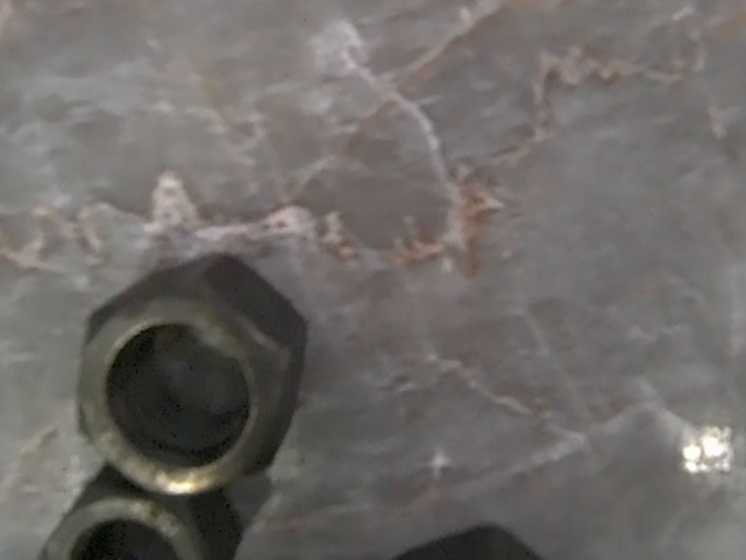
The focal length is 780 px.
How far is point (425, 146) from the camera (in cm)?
8.6
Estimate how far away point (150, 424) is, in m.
0.082
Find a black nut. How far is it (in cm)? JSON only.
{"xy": [190, 374], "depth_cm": 8.6}
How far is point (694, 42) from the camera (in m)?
0.084
